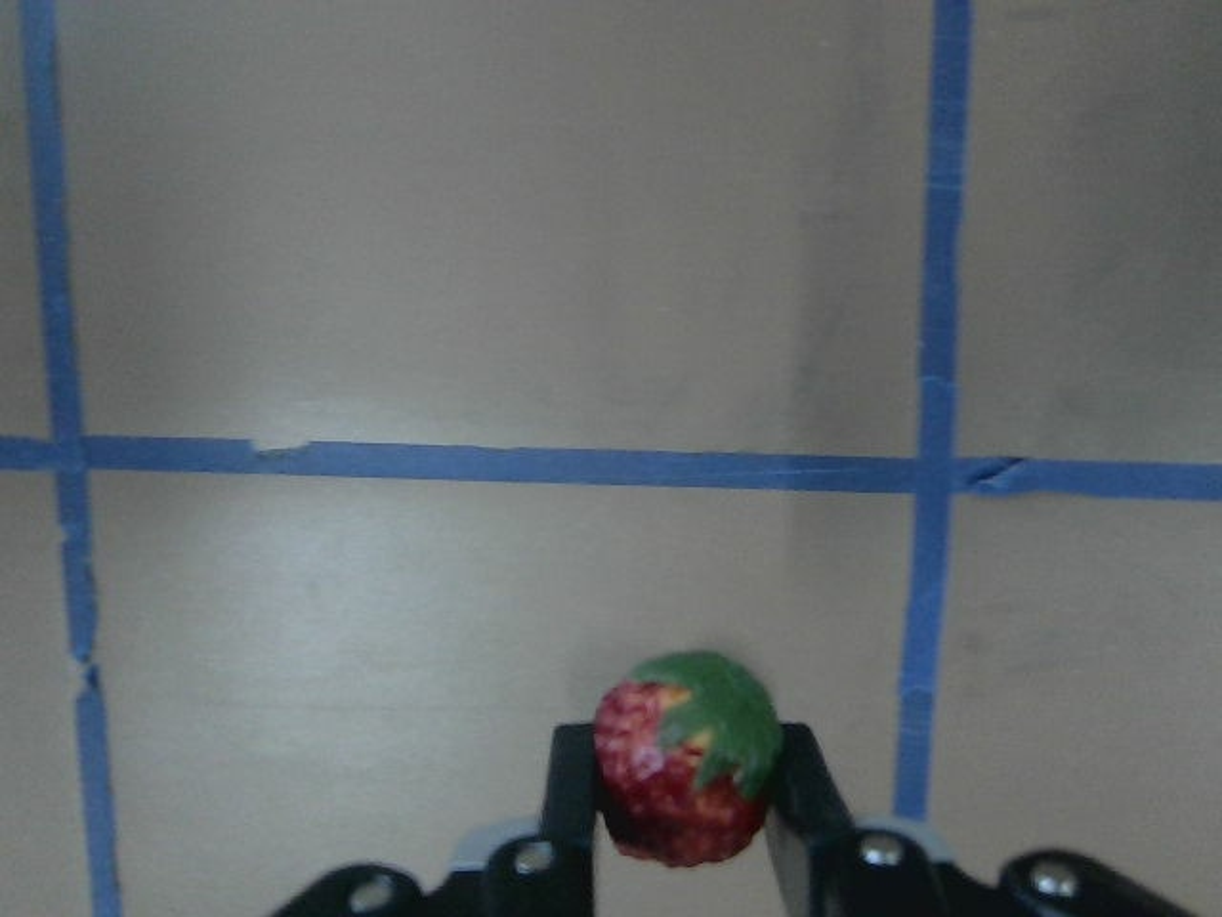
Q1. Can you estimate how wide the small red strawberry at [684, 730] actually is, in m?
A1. Something like 0.029 m.

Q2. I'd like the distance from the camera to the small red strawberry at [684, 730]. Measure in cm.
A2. About 13.6 cm.

